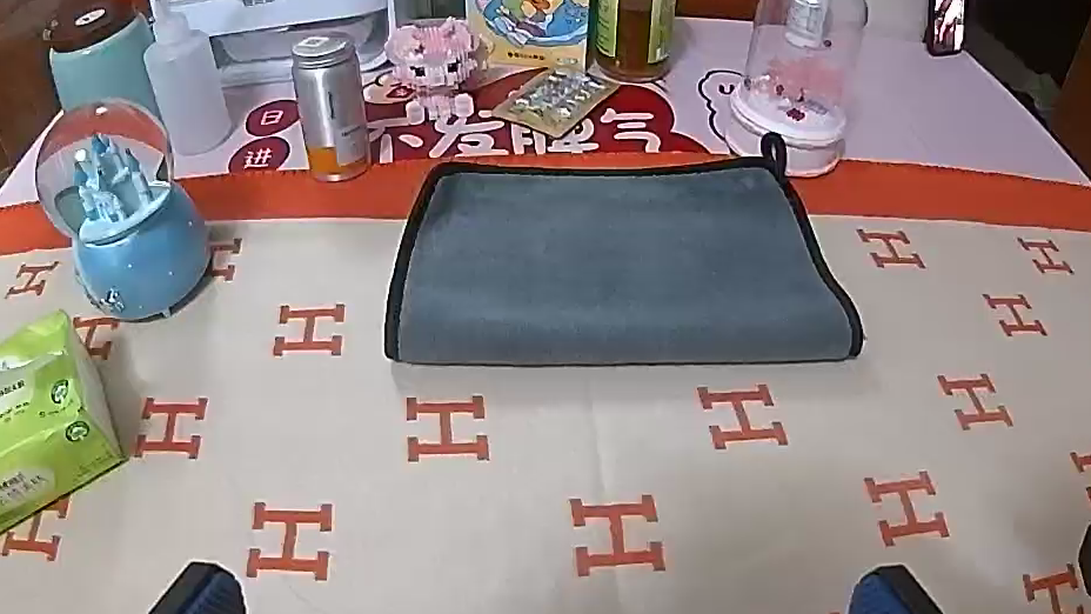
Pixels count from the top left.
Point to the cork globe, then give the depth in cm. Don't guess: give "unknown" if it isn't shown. unknown
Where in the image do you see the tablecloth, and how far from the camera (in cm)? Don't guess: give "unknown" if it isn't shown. x=544, y=582, 35.2 cm
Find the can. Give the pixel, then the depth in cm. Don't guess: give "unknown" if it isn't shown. x=329, y=109, 50.6 cm
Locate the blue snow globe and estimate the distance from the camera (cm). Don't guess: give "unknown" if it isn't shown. x=127, y=212, 41.4 cm
